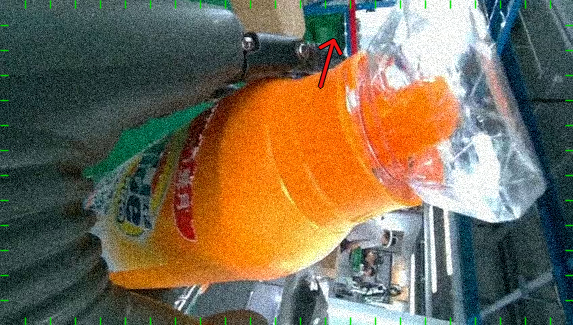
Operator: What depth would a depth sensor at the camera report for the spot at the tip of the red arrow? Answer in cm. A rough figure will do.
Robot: Roughly 249 centimeters.
